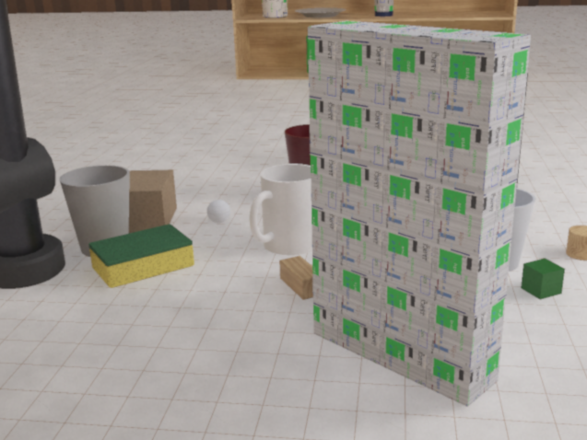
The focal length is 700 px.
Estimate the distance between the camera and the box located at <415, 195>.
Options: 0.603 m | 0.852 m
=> 0.603 m
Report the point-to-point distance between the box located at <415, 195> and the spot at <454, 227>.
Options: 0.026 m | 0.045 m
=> 0.045 m
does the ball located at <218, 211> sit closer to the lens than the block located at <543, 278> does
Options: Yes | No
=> No
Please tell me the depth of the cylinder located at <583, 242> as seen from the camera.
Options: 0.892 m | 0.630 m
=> 0.892 m
